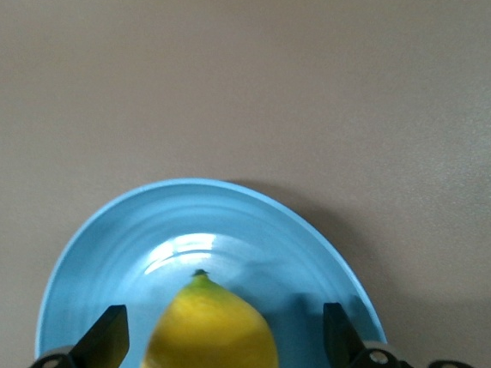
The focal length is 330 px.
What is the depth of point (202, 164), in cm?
19.6
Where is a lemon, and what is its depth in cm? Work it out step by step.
Pixel: (210, 342)
Edges: (154, 331), (269, 331)
Size in the image = 269 − 154 = 115 px
True size ≈ 5.3 cm
Distance = focal length × true size / size in the image = 330 × 5.3 / 115 = 15.2 cm
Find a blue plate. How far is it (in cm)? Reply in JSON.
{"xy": [140, 250], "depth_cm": 18.6}
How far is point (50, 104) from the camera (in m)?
0.24
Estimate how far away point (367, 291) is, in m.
0.17
